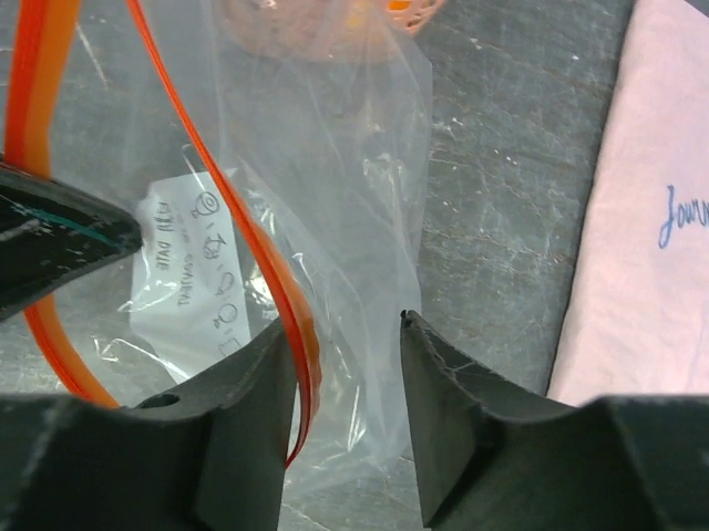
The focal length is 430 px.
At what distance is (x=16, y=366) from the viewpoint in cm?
27.8

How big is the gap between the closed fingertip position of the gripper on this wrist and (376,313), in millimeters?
197

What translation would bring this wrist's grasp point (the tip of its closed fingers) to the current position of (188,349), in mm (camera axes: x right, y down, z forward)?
(-114, 41, 153)

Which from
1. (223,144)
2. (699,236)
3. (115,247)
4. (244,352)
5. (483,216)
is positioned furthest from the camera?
(699,236)

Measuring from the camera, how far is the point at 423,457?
10.6 cm

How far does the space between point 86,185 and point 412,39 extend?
0.926 ft

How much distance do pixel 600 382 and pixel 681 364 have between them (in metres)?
0.092

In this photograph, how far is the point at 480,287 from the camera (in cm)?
37.0

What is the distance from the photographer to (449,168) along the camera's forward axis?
370 millimetres

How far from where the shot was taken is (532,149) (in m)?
0.393

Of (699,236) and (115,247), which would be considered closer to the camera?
(115,247)

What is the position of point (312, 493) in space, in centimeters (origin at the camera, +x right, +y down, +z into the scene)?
(-3.1, 17.0, 32.2)

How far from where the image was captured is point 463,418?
68 mm

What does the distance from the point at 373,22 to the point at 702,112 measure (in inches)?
12.92

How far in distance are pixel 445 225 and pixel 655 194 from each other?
195 millimetres

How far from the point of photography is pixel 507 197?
15.08 inches

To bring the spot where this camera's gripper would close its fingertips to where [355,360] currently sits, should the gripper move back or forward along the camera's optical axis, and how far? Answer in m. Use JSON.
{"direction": "forward", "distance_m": 0.188}

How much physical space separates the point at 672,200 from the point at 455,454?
0.427 meters

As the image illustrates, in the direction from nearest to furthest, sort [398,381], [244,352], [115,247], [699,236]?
[244,352]
[115,247]
[398,381]
[699,236]

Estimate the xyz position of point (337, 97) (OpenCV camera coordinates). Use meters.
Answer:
(-0.014, -0.136, 0.347)

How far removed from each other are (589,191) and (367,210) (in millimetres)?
223

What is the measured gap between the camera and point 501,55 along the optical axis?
39.1 centimetres

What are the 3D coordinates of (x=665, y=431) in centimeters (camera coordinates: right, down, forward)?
(2.4, 1.3, 3.3)

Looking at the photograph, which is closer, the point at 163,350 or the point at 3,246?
the point at 3,246

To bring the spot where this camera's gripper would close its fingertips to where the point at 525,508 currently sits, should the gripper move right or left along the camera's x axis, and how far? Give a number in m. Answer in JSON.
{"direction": "right", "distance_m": 0.023}

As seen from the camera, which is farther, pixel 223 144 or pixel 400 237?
pixel 400 237

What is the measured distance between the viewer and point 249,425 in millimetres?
80
